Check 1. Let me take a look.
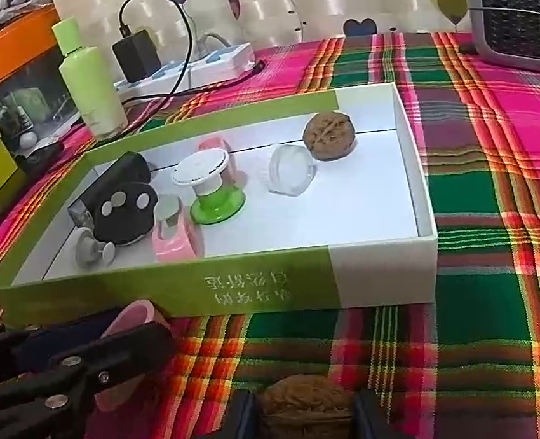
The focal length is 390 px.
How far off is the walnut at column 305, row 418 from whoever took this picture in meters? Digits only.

0.10

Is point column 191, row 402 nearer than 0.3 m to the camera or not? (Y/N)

Y

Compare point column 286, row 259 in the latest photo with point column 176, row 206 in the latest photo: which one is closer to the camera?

point column 286, row 259 in the latest photo

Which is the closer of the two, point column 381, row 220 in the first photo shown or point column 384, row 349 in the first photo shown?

point column 384, row 349 in the first photo shown

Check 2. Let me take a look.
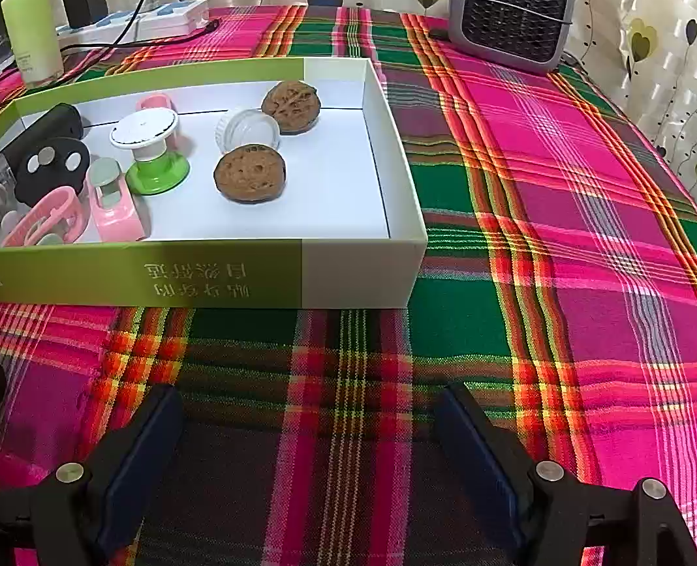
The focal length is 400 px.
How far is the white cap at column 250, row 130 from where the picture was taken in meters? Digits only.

0.17

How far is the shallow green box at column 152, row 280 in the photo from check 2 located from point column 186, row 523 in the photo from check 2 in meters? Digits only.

0.08

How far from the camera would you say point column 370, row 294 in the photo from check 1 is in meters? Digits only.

0.14

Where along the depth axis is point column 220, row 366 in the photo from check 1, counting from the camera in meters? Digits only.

0.15

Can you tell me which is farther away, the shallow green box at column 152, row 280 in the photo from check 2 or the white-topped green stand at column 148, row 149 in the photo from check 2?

white-topped green stand

